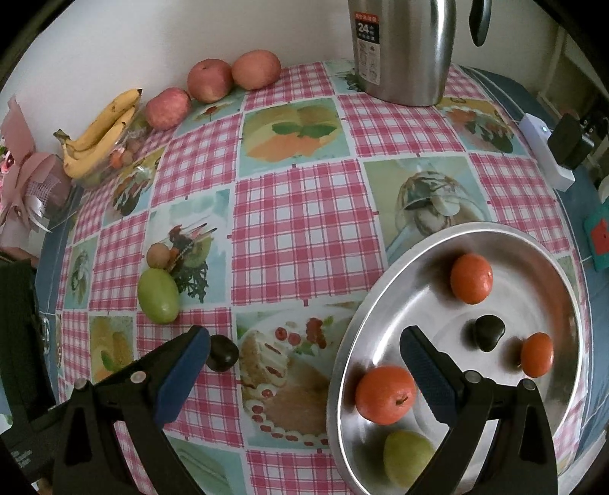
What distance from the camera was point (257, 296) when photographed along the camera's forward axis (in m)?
0.180

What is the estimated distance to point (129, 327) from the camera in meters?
0.196

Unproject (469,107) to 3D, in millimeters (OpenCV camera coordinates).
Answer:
(226, -210, 203)

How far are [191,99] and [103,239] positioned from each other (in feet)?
0.923

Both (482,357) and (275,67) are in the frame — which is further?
(275,67)

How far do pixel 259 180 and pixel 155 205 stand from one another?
0.454 feet

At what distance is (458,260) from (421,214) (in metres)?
0.054

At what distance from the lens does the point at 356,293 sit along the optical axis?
0.167m

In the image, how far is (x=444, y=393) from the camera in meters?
0.063

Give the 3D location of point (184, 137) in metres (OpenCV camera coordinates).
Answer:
(-0.170, -0.178, 0.269)

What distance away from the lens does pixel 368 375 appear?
12.6cm

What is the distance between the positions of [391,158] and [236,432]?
279 millimetres

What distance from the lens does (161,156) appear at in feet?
0.876

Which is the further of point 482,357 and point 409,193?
point 409,193

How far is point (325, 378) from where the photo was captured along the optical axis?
152 millimetres

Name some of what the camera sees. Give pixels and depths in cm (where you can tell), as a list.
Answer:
- green fruit (407,453)
- mango (157,290): 16.4 cm
- teal box (597,235)
- brown fruit (158,256): 19.2 cm
- dark plum (222,358): 15.1 cm
- dark fruit (487,332): 11.9 cm

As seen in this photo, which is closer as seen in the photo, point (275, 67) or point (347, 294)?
point (347, 294)

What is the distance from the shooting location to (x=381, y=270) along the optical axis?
168mm
